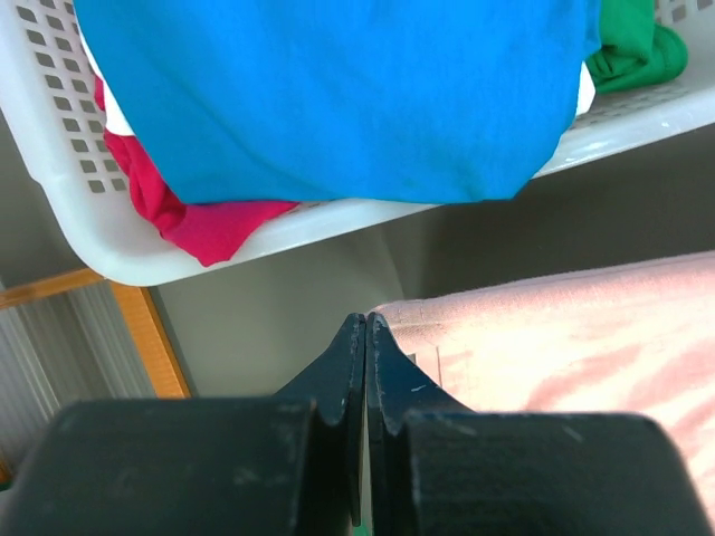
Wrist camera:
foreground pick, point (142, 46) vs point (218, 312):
Point (142, 46).
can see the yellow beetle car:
No.
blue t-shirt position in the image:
(336, 91)
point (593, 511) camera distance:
29mm.
